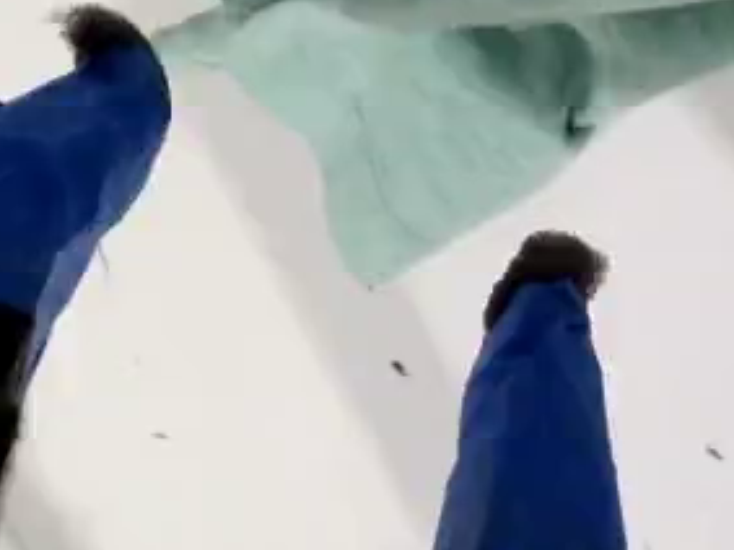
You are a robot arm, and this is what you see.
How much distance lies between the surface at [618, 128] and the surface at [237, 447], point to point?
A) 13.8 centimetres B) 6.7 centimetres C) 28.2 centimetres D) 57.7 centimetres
A
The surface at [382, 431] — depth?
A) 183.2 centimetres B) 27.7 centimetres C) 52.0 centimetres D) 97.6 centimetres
B
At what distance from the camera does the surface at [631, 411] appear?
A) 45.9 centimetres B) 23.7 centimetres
B
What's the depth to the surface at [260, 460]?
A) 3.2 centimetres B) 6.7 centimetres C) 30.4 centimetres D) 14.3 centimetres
C
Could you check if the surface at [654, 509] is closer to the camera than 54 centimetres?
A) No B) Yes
B
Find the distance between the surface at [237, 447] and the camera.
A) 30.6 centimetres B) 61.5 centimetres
A
